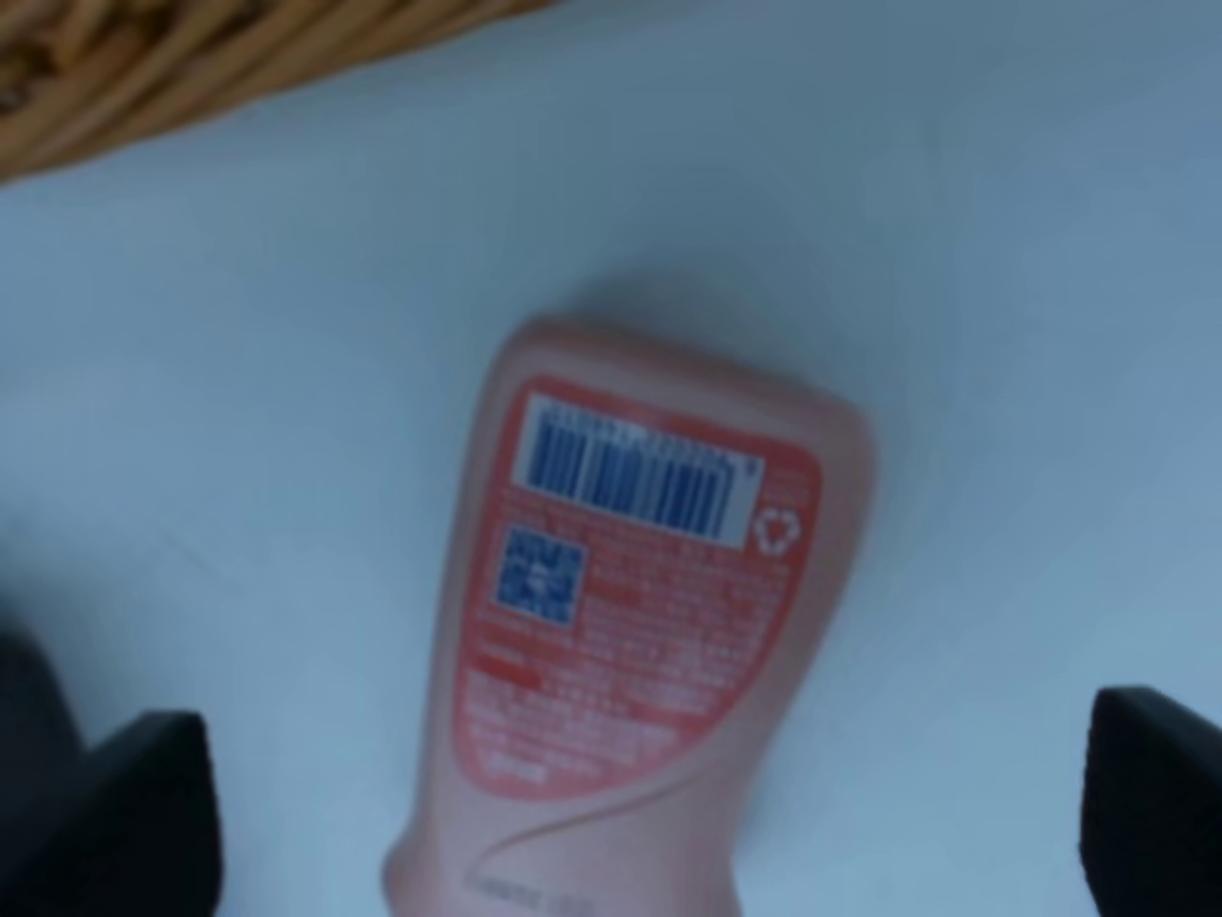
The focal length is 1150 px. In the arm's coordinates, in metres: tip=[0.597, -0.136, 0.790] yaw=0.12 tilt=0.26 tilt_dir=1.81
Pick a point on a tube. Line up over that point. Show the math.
Tube: at (642, 610)
Where the gripper would land: (649, 657)
Gap right in the image ≈ -0.001 m
Gap up in the image ≈ 0.007 m
Image right, in the arm's axes = (cos(yaw), sin(yaw)) = (cos(0.12), sin(0.12)) = (0.993, 0.120)
Image up, in the arm's axes = (-sin(yaw), cos(yaw)) = (-0.120, 0.993)
Move = gap right * image right + gap up * image up = -0.001 * (0.993, 0.120) + 0.007 * (-0.120, 0.993) = (-0.002, 0.007) m
Target = tip + move = (0.597, -0.136) + (-0.002, 0.007) = (0.595, -0.129) m
Distance to move = sqrt((-0.002)^2 + 0.007^2) = 0.007 m
Lined up to begin with (within 0.02 m)? 0.007 < 0.02, so yes
